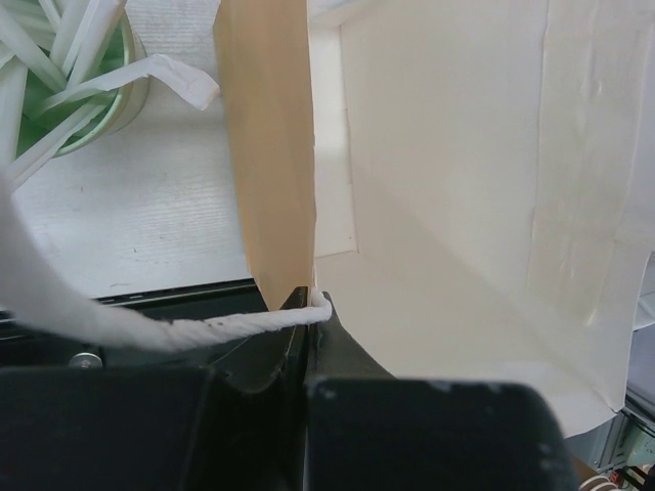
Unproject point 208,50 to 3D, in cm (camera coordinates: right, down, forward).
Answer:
(-9.7, -16.6, 33.2)

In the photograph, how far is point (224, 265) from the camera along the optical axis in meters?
0.40

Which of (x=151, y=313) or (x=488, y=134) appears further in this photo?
(x=151, y=313)

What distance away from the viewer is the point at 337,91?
364 millimetres

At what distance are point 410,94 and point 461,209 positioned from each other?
9.7 centimetres

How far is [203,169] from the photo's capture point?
361 mm

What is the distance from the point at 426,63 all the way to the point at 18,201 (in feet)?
1.10

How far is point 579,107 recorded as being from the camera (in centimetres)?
23.2

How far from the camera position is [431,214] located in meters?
0.32

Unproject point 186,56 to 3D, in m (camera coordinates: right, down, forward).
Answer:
(-0.114, -0.159, 0.329)

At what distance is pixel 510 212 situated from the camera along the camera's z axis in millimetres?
276

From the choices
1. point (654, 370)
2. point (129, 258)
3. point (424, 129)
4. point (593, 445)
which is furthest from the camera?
point (593, 445)

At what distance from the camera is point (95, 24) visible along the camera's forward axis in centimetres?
16.0

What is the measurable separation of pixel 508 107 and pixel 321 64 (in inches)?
6.64

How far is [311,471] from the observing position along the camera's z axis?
2.9cm

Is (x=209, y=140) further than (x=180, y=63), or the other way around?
(x=209, y=140)

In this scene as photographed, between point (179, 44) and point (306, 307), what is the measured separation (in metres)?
0.30
